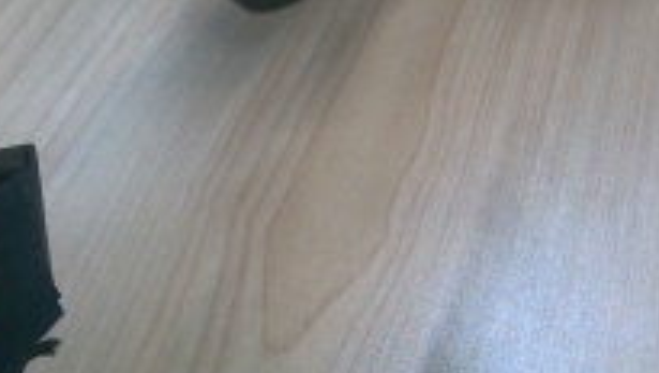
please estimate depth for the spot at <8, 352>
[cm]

7.5 cm

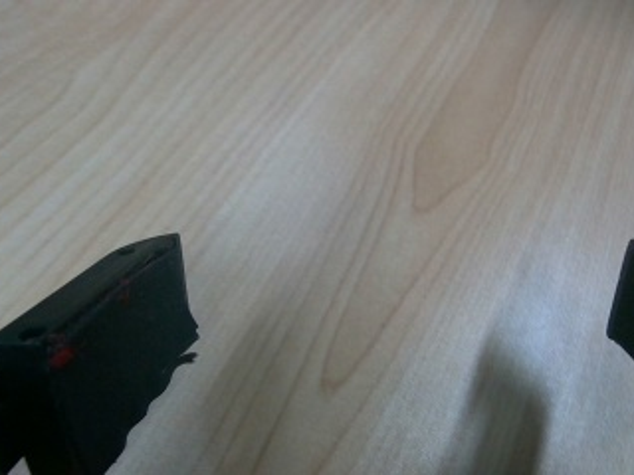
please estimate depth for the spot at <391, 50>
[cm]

16.7 cm

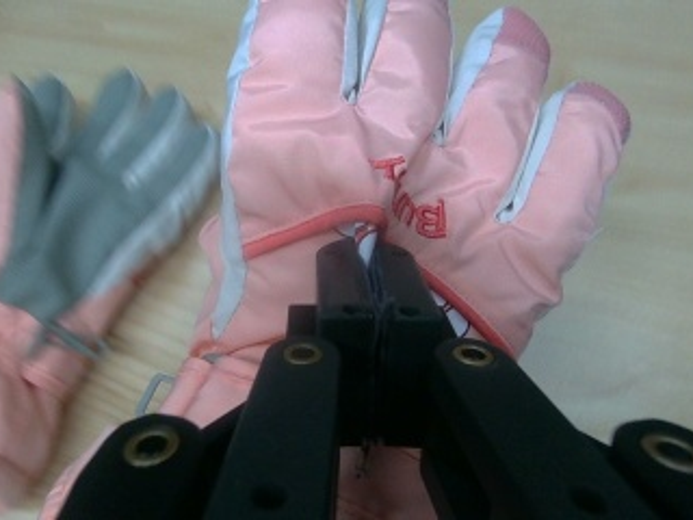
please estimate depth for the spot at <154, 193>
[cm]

21.5 cm

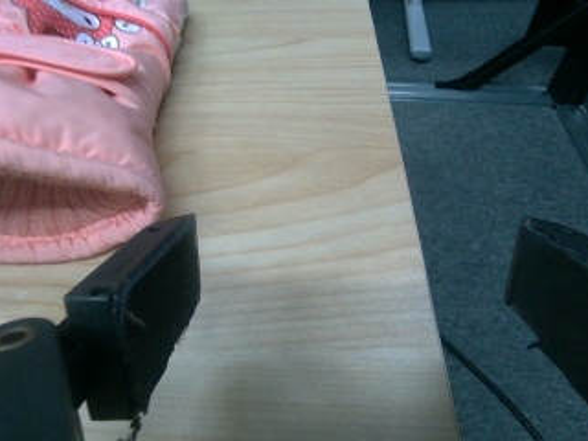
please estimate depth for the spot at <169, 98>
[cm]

19.8 cm

